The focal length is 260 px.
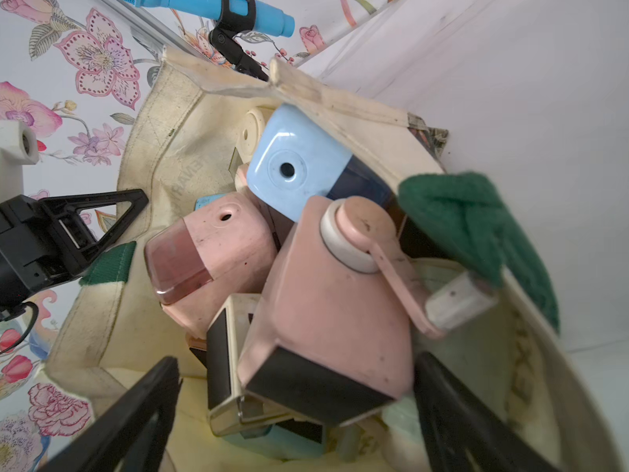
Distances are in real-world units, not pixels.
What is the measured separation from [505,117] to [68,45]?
719 mm

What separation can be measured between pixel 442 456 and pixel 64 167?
67.2 centimetres

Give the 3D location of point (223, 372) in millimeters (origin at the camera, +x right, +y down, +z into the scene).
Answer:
(-50, 69, 143)

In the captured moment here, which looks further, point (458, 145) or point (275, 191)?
point (458, 145)

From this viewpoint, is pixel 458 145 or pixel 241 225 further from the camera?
pixel 458 145

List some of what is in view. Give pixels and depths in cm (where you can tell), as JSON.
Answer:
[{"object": "blue sharpener", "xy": [300, 163], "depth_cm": 14.1}, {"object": "pink sharpener", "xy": [332, 310]}]

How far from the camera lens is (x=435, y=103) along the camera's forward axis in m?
0.29

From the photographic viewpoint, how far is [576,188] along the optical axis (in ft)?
0.65

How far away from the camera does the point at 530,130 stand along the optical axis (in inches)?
8.81

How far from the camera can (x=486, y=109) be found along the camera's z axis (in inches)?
9.87

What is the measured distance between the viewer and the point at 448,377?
83 mm

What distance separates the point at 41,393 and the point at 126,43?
692 millimetres

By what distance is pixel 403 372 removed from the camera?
9.1cm

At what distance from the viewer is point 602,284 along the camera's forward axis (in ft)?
0.59

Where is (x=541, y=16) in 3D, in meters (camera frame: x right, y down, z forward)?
(0.196, -0.177, 0.239)

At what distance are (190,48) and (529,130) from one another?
0.68 metres

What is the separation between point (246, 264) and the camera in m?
0.17

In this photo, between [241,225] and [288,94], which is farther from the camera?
[241,225]
